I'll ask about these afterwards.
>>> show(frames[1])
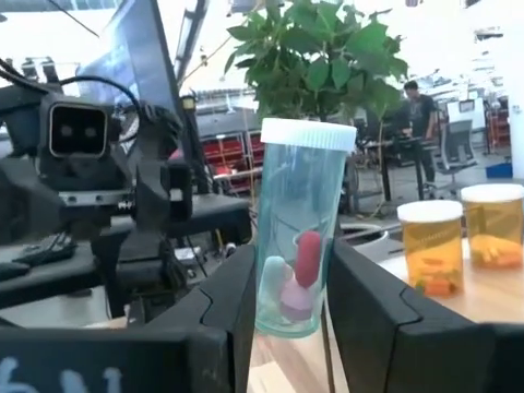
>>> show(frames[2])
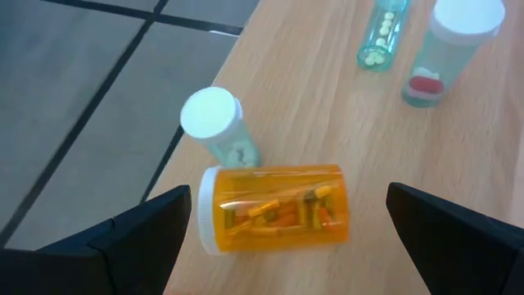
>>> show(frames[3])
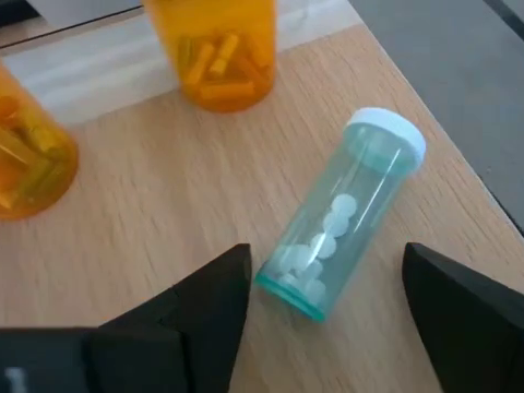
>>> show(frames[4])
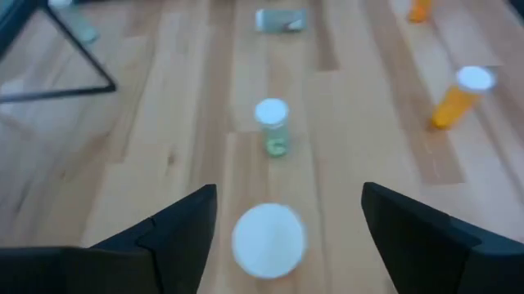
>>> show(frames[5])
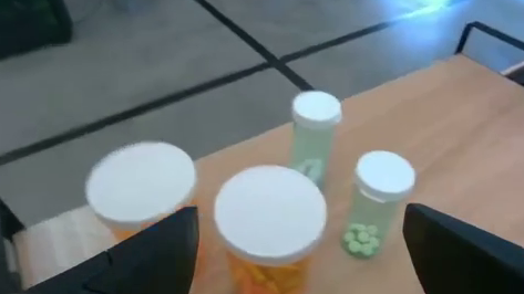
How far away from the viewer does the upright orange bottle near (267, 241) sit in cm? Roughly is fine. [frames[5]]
13

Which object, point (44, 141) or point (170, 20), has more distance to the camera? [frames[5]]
point (170, 20)

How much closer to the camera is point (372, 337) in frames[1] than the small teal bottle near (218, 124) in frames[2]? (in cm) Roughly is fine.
4

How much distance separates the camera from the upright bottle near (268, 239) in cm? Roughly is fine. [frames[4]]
17

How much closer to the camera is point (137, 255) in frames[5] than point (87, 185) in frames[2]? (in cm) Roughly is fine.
127

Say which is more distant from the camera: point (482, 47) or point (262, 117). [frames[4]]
point (482, 47)

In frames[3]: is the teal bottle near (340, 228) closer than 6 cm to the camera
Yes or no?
no

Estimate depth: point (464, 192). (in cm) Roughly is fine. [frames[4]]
23

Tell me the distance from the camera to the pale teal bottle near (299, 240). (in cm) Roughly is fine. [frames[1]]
10

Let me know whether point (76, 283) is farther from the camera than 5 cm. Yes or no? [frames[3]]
yes

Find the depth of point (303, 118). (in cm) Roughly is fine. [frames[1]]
49

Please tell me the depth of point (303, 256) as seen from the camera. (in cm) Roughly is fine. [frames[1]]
10

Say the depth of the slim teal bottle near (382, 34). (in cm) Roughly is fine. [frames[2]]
18

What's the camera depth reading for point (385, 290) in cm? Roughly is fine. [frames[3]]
11

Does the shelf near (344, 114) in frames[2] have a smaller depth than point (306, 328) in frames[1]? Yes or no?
no

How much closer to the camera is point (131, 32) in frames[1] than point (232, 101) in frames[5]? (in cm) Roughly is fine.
100

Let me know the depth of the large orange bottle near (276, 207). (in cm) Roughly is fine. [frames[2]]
12

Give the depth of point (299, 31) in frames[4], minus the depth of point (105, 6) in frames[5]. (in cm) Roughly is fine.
-229

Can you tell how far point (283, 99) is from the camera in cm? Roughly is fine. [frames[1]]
47

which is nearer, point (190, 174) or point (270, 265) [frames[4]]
point (270, 265)

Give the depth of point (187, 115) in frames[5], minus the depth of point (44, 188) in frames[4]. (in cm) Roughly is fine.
151

